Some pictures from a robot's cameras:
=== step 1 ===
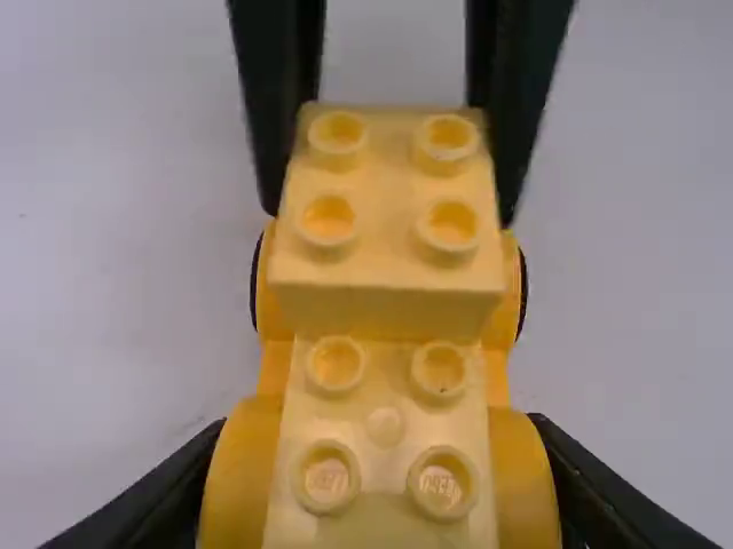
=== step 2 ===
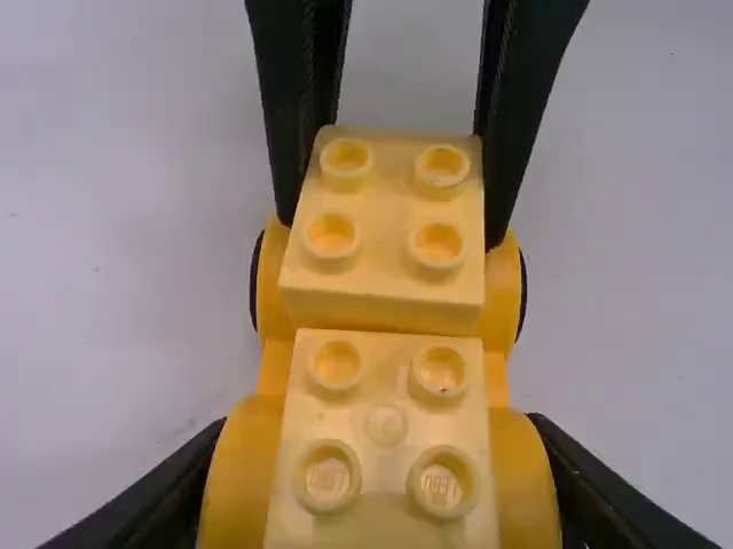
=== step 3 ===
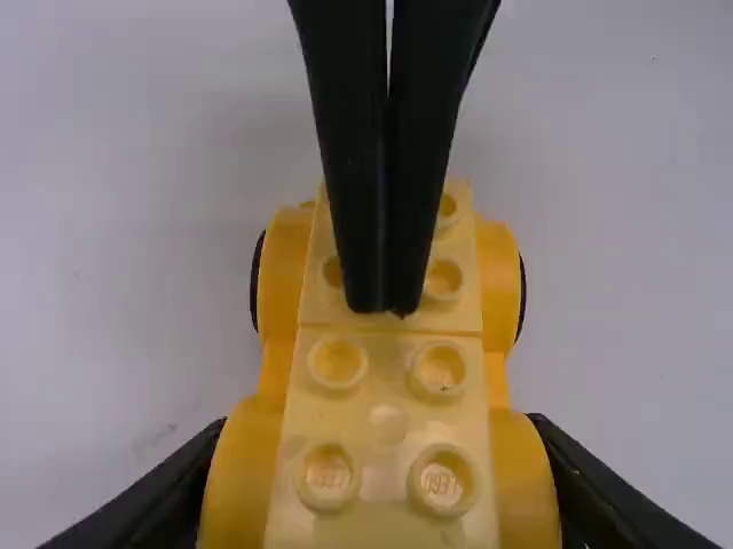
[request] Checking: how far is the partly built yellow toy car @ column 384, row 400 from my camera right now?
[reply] 6.8 cm
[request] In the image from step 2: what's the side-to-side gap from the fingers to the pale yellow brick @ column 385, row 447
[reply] right by 0.1 cm
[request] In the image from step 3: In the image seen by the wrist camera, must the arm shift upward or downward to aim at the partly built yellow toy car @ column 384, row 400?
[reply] up
